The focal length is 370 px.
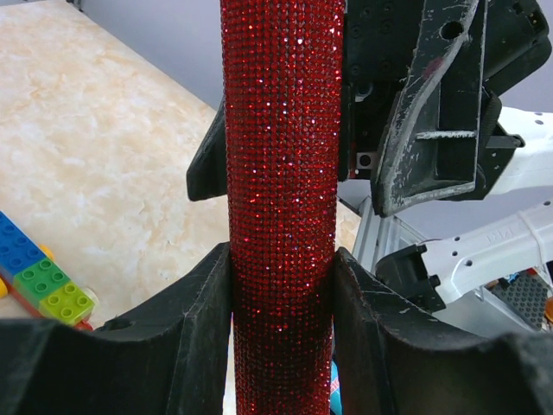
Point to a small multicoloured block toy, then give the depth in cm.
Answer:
(29, 272), 33.1 cm

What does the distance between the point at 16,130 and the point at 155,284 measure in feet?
0.88

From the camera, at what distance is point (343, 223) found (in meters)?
0.70

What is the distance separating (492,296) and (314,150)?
79.8cm

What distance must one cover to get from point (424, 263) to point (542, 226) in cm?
12.9

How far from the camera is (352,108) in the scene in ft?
0.63

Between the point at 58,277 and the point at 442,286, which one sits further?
the point at 442,286

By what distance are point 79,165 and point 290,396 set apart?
0.46 m

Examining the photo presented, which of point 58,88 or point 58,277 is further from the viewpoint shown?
point 58,88

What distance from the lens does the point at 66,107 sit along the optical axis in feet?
1.76

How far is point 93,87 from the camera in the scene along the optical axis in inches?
23.18

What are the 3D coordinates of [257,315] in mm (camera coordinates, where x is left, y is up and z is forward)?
(6, -36, 124)

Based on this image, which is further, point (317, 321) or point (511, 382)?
point (317, 321)

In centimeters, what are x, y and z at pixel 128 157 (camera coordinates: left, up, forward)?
(21.3, 7.1, 53.7)

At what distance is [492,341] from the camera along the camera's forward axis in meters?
0.04

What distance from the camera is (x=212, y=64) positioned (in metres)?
0.74

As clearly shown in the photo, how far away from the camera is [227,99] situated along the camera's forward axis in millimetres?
118

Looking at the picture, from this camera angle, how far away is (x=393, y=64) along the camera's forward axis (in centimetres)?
17.7
